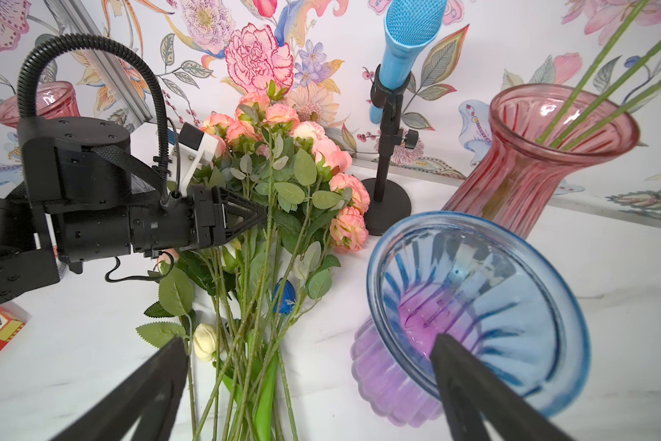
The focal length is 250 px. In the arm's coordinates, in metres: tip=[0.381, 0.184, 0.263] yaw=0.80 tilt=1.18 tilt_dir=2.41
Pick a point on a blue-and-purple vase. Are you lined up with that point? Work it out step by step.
Blue-and-purple vase: pixel (530, 292)
Going straight down, the gripper lands at: (332, 414)
Gap right in the picture ≈ 0.118 m
Gap up in the picture ≈ 0.035 m
Picture right, in the arm's axes = (cos(yaw), sin(yaw)) = (cos(0.80), sin(0.80)) = (0.697, 0.717)
Picture up, in the arm's axes = (-sin(yaw), cos(yaw)) = (-0.717, 0.697)
Move = gap right * picture right + gap up * picture up = 0.118 * (0.697, 0.717) + 0.035 * (-0.717, 0.697) = (0.057, 0.109) m
New position = tip + move = (0.381, 0.184) + (0.057, 0.109) = (0.438, 0.293) m
Length of the move = sqrt(0.057^2 + 0.109^2) = 0.123 m
Lined up (within 0.02 m)? 0.123 >= 0.02, so no
